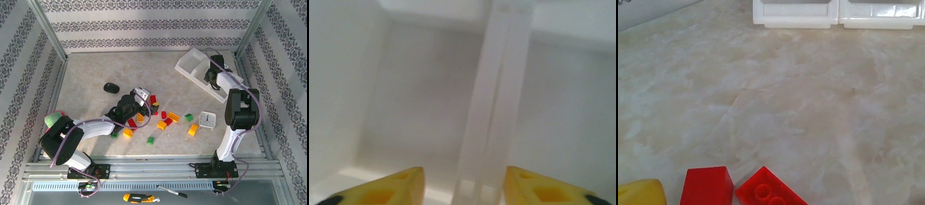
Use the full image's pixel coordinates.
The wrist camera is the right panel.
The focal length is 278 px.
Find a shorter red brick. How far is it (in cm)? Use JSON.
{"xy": [706, 199], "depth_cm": 20.6}
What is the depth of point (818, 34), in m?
0.413
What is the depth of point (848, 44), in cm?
39.3
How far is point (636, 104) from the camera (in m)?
0.322
